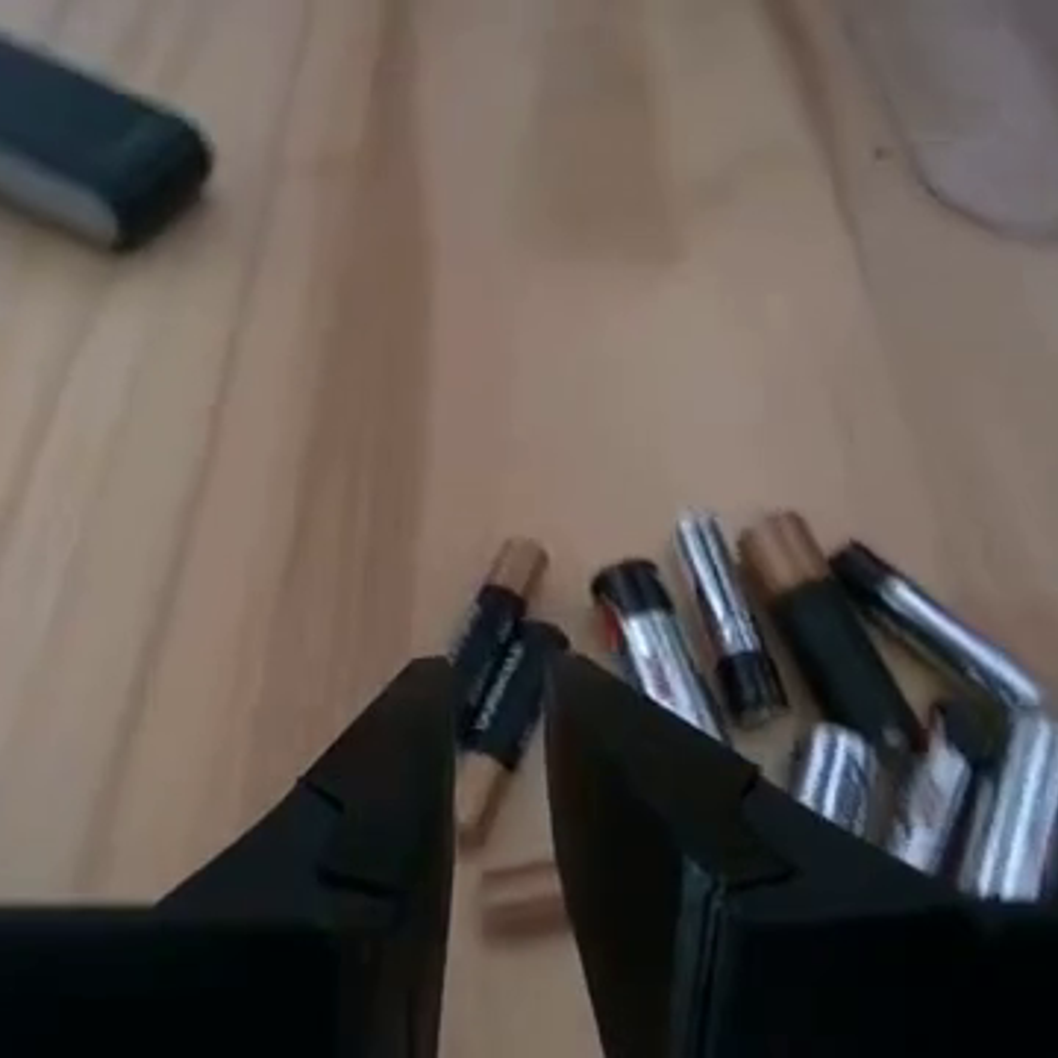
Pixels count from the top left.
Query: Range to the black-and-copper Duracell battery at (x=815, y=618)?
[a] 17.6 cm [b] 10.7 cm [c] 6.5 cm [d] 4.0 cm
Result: [a] 17.6 cm
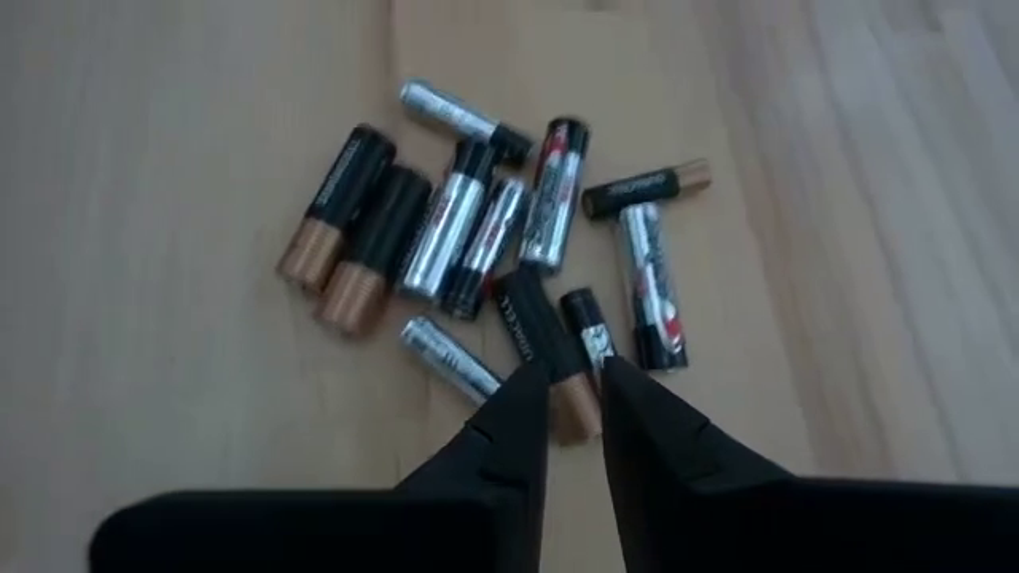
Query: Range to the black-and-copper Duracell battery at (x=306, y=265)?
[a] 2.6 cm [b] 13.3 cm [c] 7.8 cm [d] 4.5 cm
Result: [b] 13.3 cm
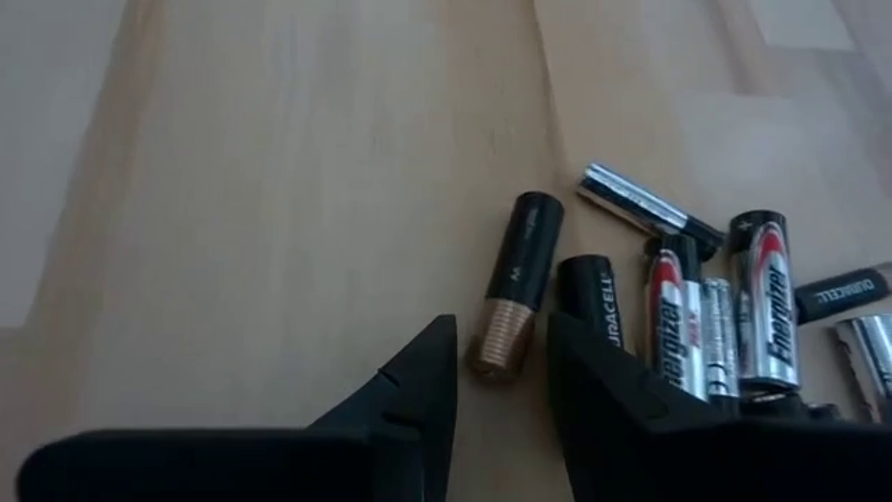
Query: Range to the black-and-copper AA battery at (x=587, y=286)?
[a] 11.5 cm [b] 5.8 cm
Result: [a] 11.5 cm
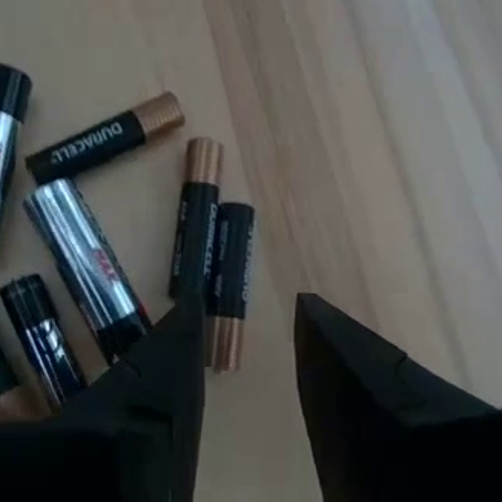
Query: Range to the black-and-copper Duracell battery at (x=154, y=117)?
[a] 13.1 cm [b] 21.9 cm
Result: [a] 13.1 cm
